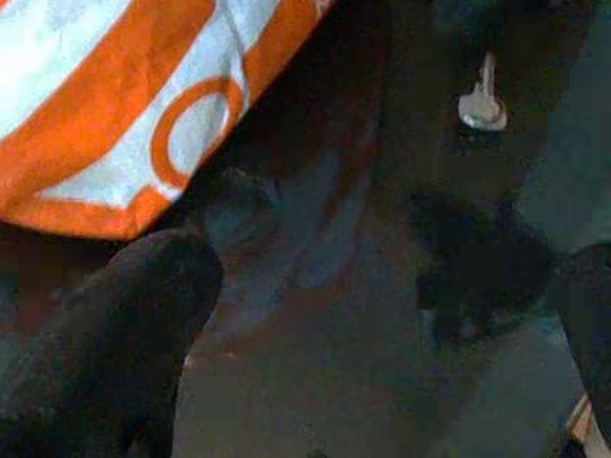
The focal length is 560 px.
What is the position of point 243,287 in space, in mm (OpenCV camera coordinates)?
(-28, 27, 261)

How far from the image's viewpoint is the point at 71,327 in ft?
0.226

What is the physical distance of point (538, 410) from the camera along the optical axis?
22.0 cm

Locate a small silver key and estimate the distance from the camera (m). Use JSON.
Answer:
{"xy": [483, 104], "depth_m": 0.288}

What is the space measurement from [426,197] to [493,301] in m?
0.059

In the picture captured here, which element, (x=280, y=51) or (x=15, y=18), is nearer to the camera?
(x=15, y=18)

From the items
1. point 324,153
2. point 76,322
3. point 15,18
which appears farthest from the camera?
point 324,153

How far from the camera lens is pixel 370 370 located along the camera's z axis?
237mm

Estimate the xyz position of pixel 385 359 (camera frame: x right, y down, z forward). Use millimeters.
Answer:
(34, 55, 238)

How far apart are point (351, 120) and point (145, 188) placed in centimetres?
11.0

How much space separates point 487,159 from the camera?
274 millimetres

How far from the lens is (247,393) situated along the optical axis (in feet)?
0.786

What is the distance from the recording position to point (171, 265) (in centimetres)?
8.7

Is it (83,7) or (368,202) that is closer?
(83,7)

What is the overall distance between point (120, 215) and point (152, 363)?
213 millimetres

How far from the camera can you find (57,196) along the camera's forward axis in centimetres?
25.9

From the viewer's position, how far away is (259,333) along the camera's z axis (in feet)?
0.822

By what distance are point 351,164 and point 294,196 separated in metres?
0.033
